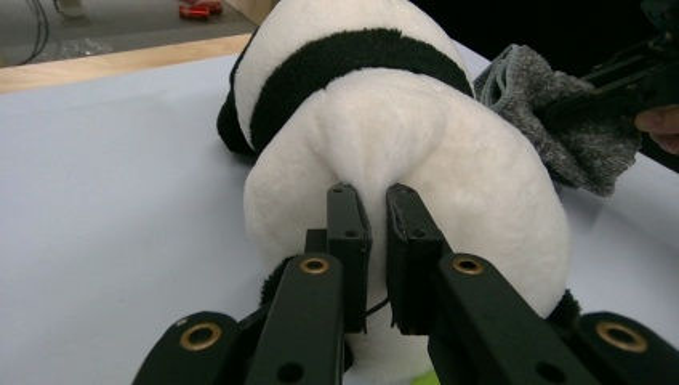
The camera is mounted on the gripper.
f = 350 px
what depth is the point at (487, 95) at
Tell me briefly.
Around 307 millimeters.
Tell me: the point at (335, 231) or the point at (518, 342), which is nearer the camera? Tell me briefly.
Looks like the point at (518, 342).
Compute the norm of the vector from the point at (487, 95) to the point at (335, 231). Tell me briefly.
281 millimeters
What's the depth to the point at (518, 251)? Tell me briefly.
Roughly 105 millimeters.
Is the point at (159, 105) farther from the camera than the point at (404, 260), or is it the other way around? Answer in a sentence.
The more distant is the point at (159, 105).
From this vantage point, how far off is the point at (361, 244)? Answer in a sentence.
The point at (361, 244) sits about 75 millimeters away.
